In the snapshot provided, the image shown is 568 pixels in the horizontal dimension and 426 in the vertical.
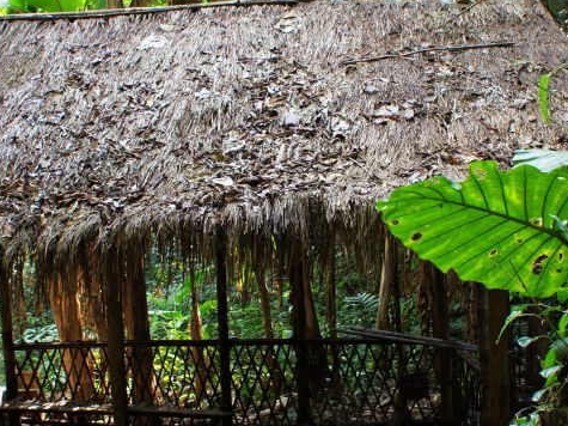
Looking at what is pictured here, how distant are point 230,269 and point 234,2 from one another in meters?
1.73

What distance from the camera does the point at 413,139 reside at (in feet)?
11.6

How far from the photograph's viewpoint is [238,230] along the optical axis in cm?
332

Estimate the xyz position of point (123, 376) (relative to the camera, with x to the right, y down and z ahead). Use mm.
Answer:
(-862, 884, 4157)

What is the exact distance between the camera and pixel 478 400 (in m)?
4.65

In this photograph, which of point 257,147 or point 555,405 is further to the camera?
point 257,147

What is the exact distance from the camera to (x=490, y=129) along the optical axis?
3551 millimetres

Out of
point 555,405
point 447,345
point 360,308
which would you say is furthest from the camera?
point 360,308

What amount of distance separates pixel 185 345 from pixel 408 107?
3077 mm

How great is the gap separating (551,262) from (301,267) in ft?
12.3

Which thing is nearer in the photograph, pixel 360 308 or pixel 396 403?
pixel 396 403

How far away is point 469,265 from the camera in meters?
2.32

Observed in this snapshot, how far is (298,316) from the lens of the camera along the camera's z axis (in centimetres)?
622

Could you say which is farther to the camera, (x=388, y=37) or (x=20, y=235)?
(x=388, y=37)

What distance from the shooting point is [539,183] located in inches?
79.0

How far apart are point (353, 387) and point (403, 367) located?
105 centimetres

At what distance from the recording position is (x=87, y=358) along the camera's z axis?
21.3 ft

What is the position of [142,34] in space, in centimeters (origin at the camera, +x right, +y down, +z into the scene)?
(-84, -107, 458)

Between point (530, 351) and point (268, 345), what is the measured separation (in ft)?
7.08

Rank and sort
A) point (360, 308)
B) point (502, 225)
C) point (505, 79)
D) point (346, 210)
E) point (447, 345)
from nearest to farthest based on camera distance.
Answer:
point (502, 225) < point (346, 210) < point (505, 79) < point (447, 345) < point (360, 308)

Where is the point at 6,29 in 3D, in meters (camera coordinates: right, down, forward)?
(-1.73, -1.15, 4.87)

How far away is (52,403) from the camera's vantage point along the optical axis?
19.1 feet

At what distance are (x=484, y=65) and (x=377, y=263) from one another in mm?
1313
